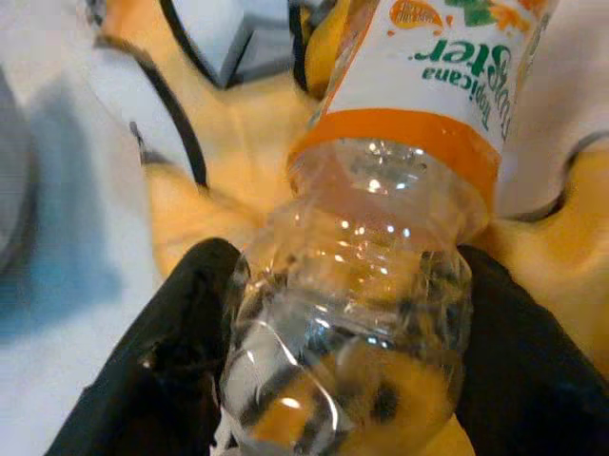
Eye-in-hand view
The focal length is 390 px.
Based on this photo, what's the distance between the point at <480, 177> and the point at <435, 23>? Report lengths in inches.
1.5
Is the point at <275, 439> located more distant from the camera compared to the point at <435, 23>? (yes/no)
no
Give me the range from the camera to the point at <106, 273>. Report lengths in inches.
8.4
